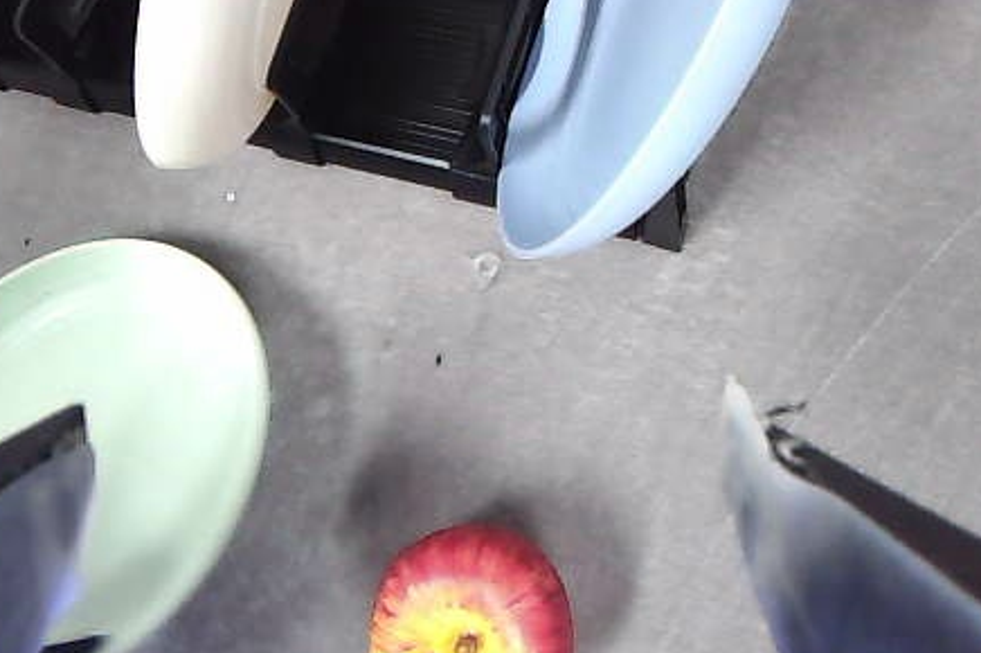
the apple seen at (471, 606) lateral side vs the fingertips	right
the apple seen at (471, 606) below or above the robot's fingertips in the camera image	below
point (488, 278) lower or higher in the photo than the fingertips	higher
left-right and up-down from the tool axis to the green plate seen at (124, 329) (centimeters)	left by 13, then down by 14
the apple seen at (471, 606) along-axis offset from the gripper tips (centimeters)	15
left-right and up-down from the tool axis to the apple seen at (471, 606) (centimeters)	right by 2, then down by 16
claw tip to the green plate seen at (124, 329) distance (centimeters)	36
